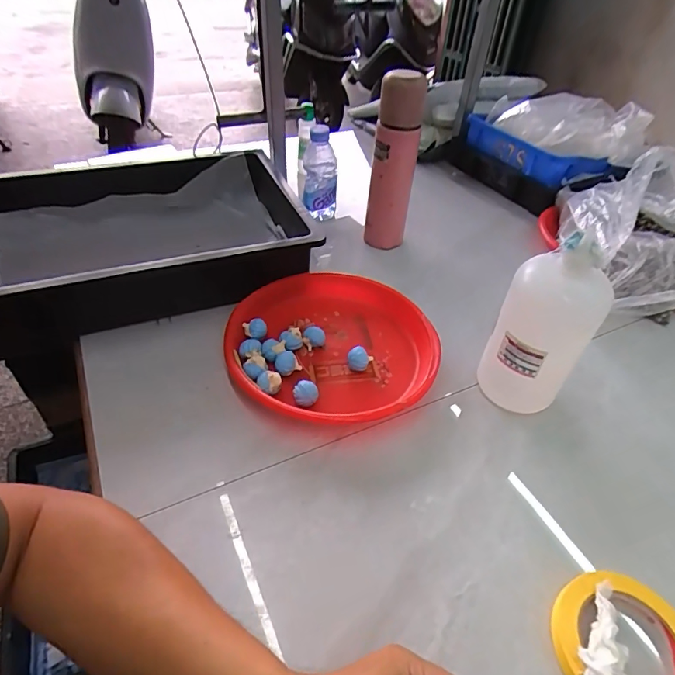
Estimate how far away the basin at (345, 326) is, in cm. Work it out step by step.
Edge pixels: (223, 348), (441, 348)
True span ~ 27.5 cm
Span in the image = 441 - 223 = 218 px
Focal length ~ 450 px
Distance from the camera = focal length * true span / span in the image = 450 * 27.5 / 218 = 56.8 cm
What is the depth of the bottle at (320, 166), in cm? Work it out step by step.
Edge pixels: (321, 124), (319, 220)
True span ~ 16.5 cm
Span in the image = sqrt((321 - 319)**2 + (220 - 124)**2) = 96 px
Distance from the camera = focal length * true span / span in the image = 450 * 16.5 / 96 = 77.3 cm
